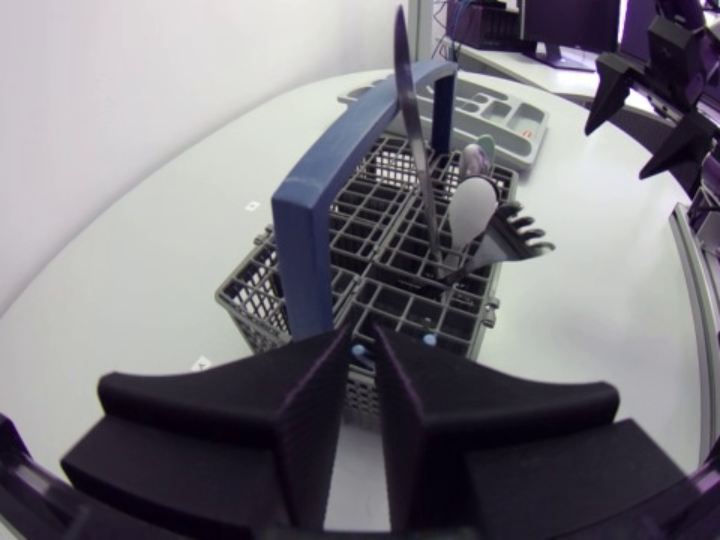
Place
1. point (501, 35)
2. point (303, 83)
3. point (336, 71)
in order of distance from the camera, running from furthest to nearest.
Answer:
point (501, 35) → point (336, 71) → point (303, 83)

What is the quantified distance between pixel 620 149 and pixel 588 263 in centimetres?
45.4

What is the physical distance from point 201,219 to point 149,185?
18.3 centimetres

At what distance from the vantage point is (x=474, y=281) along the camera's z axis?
0.194 m

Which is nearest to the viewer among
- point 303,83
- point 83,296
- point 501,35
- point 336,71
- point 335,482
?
point 335,482

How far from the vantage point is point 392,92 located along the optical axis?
136mm

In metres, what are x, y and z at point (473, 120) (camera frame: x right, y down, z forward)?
(0.196, -0.256, 0.525)

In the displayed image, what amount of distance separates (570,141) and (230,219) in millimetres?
654

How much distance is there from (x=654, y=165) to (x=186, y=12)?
2.408 feet

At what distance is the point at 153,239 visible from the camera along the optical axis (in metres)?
0.404

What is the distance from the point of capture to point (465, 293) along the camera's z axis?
186 millimetres

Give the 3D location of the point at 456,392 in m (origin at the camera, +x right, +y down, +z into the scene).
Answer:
(0.016, 0.021, 0.054)

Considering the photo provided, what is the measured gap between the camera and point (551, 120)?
63.6cm

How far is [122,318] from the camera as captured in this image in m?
0.317

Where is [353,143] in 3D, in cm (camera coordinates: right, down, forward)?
(-0.3, -4.5, 11.4)

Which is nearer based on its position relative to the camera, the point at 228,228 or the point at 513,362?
the point at 513,362

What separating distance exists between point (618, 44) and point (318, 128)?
162.8 centimetres

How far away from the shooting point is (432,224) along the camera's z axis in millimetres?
191

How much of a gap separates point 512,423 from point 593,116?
31.7cm

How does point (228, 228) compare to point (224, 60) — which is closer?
point (228, 228)

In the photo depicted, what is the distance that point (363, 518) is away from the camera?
19.9cm

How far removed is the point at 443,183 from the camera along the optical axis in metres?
0.257
